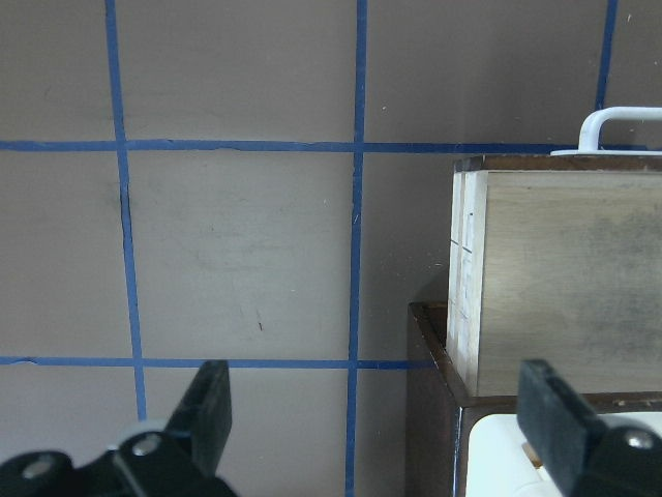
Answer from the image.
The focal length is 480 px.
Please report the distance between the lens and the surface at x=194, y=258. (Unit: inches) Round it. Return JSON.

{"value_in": 20}

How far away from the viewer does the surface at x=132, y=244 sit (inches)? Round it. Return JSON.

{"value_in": 20}

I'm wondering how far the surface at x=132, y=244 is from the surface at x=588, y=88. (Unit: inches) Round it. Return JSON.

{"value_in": 19}

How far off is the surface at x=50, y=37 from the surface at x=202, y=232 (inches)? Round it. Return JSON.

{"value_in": 9}

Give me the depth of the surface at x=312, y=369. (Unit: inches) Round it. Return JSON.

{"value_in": 21}

